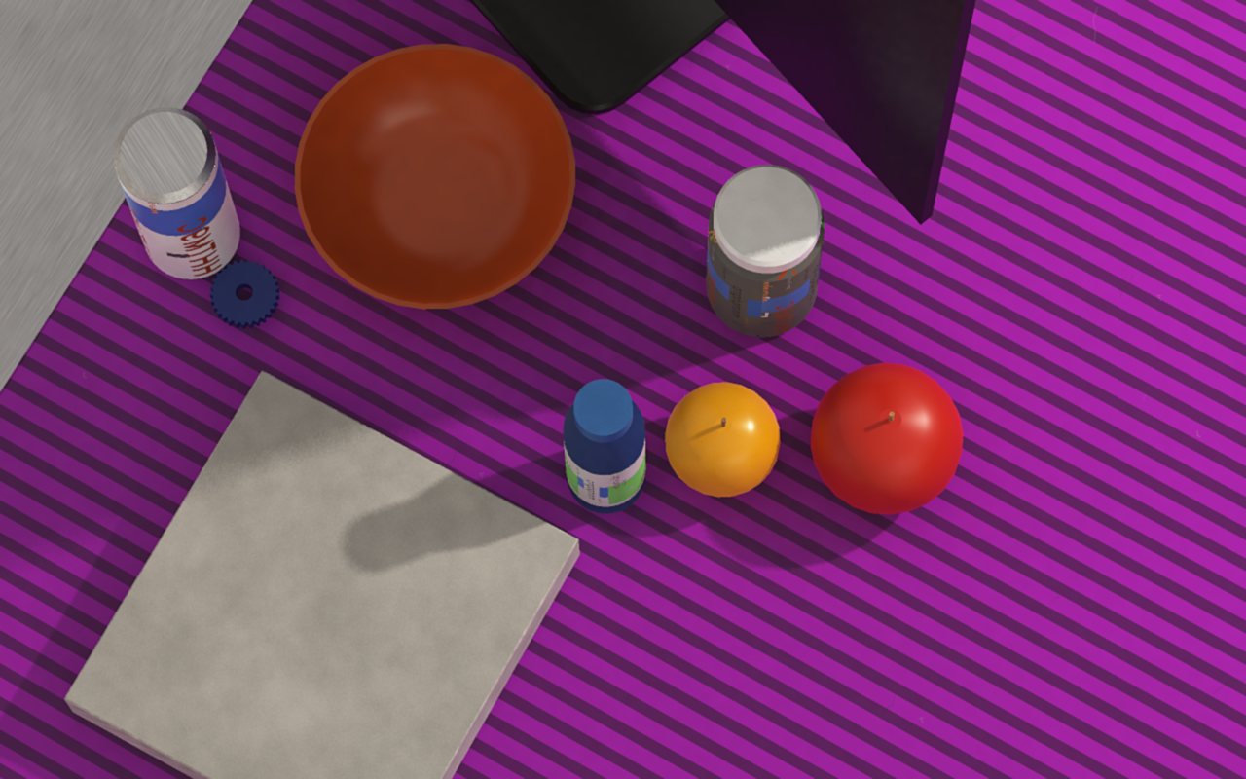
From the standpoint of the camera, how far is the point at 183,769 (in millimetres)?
2084

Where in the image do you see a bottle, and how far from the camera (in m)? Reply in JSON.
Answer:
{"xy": [604, 448], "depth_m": 2.034}

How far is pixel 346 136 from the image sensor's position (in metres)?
2.179

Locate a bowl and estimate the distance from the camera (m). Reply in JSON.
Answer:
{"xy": [434, 176], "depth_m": 2.189}

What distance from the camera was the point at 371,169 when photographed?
86.19 inches

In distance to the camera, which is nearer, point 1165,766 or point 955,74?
point 955,74

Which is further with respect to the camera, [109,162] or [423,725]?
[109,162]

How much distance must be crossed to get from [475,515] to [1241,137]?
476 mm

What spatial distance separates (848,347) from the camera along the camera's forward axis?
2.163 m

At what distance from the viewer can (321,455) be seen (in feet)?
6.931

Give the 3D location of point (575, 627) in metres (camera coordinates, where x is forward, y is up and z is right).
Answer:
(2.119, -0.127, -0.025)

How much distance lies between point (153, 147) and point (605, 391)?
26.9cm

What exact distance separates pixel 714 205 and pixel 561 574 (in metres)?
0.213

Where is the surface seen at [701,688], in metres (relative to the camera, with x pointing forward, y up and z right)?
(2.109, -0.159, 0.042)

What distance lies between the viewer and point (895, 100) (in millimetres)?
1983

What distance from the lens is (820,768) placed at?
2.097 meters

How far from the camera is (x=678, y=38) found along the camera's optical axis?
86.79 inches

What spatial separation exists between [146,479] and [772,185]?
37.8 centimetres

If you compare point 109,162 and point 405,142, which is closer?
point 405,142
